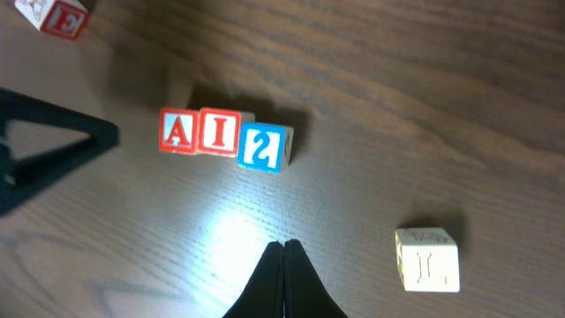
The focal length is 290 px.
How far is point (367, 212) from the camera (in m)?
0.203
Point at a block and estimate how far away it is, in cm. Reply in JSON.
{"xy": [426, 246], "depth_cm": 16.8}
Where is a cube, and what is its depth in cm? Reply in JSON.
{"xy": [57, 17], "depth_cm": 22.3}
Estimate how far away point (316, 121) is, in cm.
20.5
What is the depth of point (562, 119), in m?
0.170
